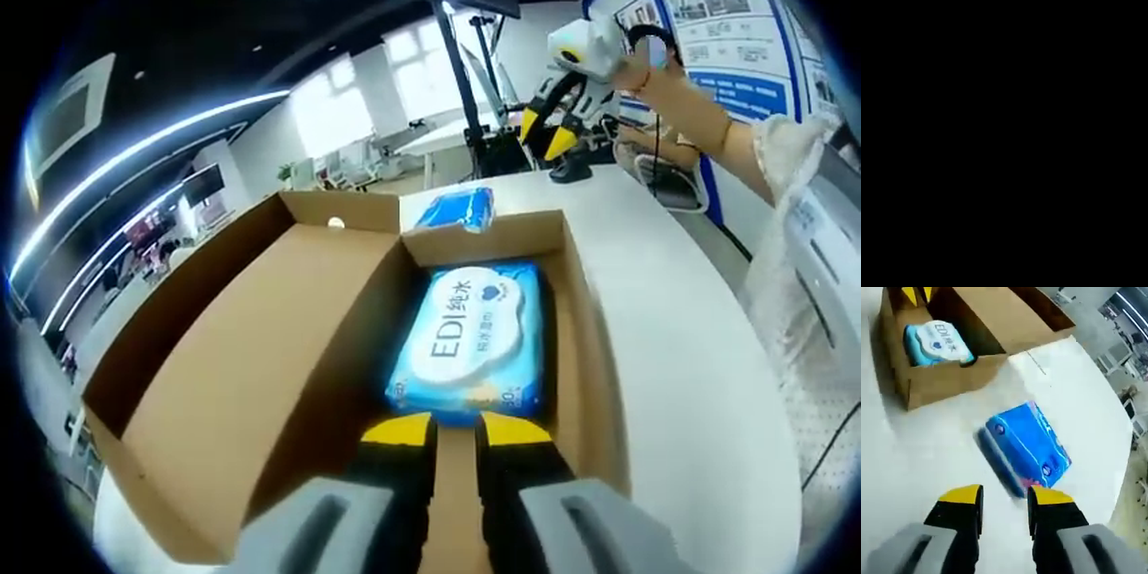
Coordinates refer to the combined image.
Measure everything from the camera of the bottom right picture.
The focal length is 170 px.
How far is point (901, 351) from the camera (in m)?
0.175
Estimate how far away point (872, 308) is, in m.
0.272
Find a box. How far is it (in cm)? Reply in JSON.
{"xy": [941, 377], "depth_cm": 20.8}
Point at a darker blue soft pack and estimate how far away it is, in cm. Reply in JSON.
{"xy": [1026, 446], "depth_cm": 22.7}
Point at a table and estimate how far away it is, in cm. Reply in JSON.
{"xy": [873, 455], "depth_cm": 16.5}
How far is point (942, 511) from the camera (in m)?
0.072
